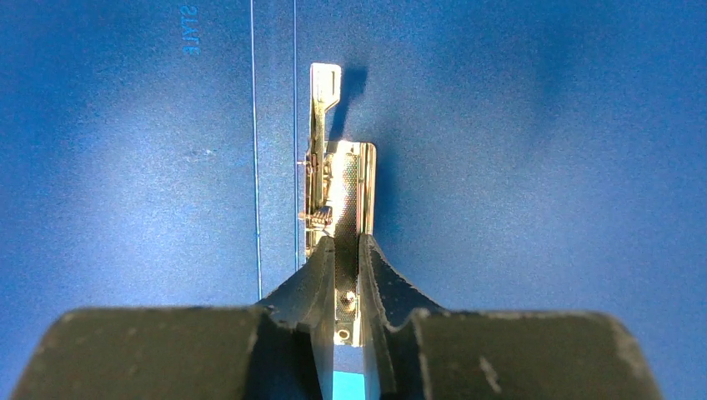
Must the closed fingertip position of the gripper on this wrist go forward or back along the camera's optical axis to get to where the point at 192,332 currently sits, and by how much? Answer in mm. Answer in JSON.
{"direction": "back", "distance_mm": 117}

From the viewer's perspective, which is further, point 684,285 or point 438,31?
point 684,285

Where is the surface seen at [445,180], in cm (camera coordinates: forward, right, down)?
(16.8, 4.4, -1.0)

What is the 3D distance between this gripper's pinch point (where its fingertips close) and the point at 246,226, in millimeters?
55

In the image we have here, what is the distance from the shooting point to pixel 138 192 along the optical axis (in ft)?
0.55

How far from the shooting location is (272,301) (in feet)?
0.26

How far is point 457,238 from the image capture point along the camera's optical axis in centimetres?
17.4

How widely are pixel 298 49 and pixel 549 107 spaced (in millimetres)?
114

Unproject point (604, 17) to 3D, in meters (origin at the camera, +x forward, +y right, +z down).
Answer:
(0.152, 0.108, -0.078)

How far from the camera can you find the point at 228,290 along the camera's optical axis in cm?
18.0

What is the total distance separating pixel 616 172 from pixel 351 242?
129mm

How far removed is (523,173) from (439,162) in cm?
4.0

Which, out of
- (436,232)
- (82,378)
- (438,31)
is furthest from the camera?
(436,232)

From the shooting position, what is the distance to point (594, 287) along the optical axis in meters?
0.18

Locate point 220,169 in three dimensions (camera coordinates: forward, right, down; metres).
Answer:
(0.166, -0.061, -0.015)

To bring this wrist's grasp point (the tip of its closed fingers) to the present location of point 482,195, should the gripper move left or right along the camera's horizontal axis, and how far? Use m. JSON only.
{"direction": "right", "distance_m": 0.063}

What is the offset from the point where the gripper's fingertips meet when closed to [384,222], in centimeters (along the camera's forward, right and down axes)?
(2.3, 1.7, -0.7)

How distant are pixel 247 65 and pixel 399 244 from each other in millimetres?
107

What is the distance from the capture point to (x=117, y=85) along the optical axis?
0.16m

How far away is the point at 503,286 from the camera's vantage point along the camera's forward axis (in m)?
0.18

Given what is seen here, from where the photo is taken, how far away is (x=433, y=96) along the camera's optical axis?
0.521ft

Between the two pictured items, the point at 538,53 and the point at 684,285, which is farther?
the point at 684,285

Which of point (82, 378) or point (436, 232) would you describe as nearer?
point (82, 378)

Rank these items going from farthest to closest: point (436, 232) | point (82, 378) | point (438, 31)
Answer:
1. point (436, 232)
2. point (438, 31)
3. point (82, 378)

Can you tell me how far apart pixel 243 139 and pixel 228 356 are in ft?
0.47

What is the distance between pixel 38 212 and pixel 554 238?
0.25m

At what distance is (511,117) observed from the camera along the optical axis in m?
0.16
